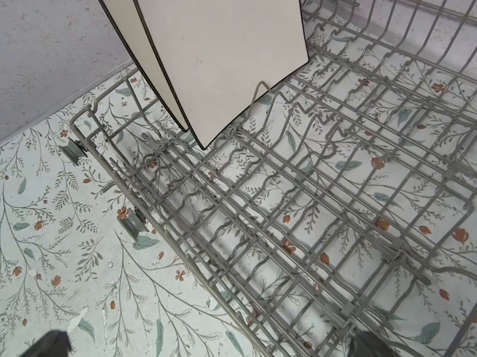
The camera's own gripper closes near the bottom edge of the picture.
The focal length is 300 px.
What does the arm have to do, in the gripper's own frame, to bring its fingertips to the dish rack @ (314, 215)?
0.123 m right; 0.106 m down; 0.229 m forward.
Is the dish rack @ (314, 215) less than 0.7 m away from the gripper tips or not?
Yep.
